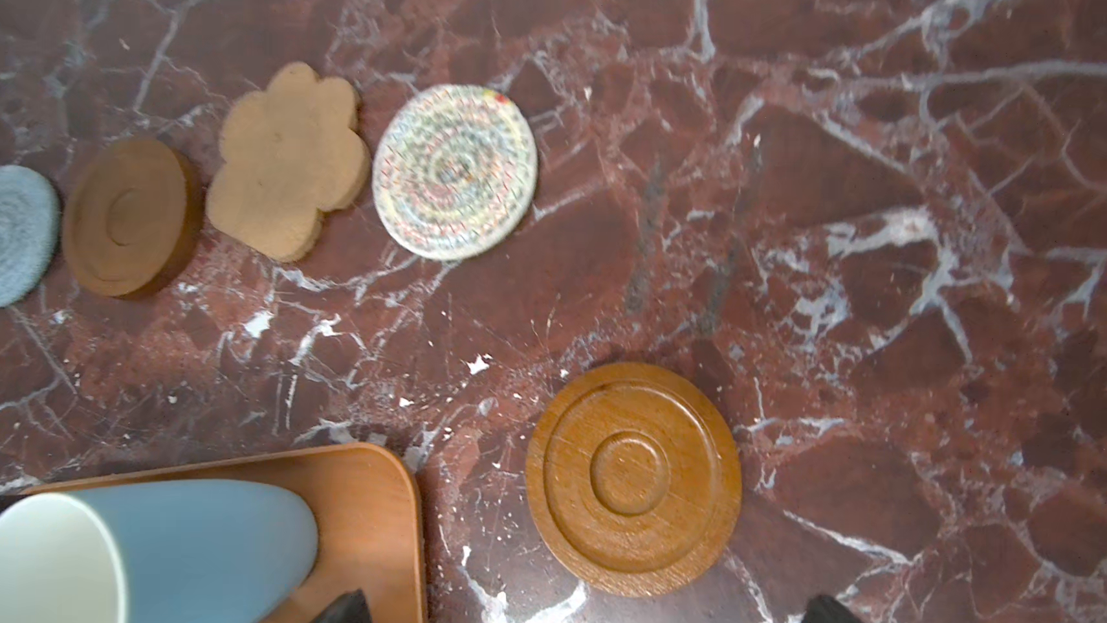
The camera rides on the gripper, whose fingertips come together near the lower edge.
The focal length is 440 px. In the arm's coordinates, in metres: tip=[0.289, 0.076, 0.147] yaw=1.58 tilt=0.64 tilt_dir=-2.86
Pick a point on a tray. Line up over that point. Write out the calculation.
Tray: pixel (356, 486)
Going straight down, the gripper lands at: (626, 507)
Offset right in the picture ≈ -0.159 m
Offset up in the picture ≈ 0.008 m
Picture right, in the arm's axes = (cos(yaw), sin(yaw)) = (cos(1.58), sin(1.58)) = (-0.009, 1.000)
Picture up, in the arm's axes = (-sin(yaw), cos(yaw)) = (-1.000, -0.009)
Move = offset right * picture right + offset up * picture up = -0.159 * (-0.009, 1.000) + 0.008 * (-1.000, -0.009) = (-0.007, -0.159) m
New position = tip + move = (0.289, 0.076) + (-0.007, -0.159) = (0.282, -0.083) m
Distance to move = sqrt((-0.007)^2 + (-0.159)^2) = 0.159 m
Lined up already (within 0.02 m)? 0.159 >= 0.02, so no
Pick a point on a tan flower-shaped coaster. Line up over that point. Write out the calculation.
Tan flower-shaped coaster: pixel (295, 155)
Going straight down, the gripper lands at: (626, 507)
Offset right in the picture ≈ -0.214 m
Offset up in the picture ≈ 0.208 m
Picture right, in the arm's axes = (cos(yaw), sin(yaw)) = (cos(1.58), sin(1.58)) = (-0.009, 1.000)
Picture up, in the arm's axes = (-sin(yaw), cos(yaw)) = (-1.000, -0.009)
Move = offset right * picture right + offset up * picture up = -0.214 * (-0.009, 1.000) + 0.208 * (-1.000, -0.009) = (-0.206, -0.216) m
New position = tip + move = (0.289, 0.076) + (-0.206, -0.216) = (0.083, -0.140) m
Distance to move = sqrt((-0.206)^2 + (-0.216)^2) = 0.298 m
Lined up already (within 0.02 m)? 0.298 >= 0.02, so no
